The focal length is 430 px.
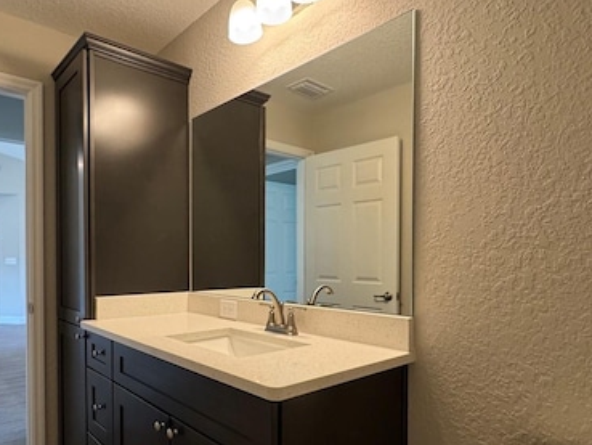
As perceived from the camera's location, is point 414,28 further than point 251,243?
No

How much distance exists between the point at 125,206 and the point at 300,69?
99 centimetres

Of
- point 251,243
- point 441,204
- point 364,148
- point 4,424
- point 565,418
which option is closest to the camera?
point 565,418

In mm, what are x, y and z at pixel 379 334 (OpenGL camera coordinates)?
(254, -361, -1375)

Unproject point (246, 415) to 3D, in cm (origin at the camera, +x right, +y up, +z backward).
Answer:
(-12, -47, -99)

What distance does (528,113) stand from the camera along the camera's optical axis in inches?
45.4

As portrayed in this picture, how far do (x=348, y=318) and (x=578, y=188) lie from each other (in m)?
0.73

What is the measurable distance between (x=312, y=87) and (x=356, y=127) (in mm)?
263

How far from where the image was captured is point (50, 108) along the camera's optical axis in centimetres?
222

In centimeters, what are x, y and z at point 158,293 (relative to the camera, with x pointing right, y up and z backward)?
(-70, -36, -206)

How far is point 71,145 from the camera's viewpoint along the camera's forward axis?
2.02m

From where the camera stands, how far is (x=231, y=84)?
2.02 m

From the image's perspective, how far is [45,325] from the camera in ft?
6.87

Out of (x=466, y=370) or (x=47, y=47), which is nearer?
(x=466, y=370)

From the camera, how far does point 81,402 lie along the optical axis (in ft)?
6.02

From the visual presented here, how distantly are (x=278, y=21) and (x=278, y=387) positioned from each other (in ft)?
4.38

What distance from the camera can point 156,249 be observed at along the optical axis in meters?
2.07

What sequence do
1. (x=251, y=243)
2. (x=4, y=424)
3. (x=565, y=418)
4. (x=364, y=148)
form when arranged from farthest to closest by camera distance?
(x=4, y=424), (x=251, y=243), (x=364, y=148), (x=565, y=418)

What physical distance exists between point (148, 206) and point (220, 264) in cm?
46

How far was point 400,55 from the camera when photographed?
142 centimetres

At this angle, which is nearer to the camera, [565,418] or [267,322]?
[565,418]

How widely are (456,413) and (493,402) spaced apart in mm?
109

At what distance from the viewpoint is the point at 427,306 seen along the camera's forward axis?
1.29 metres
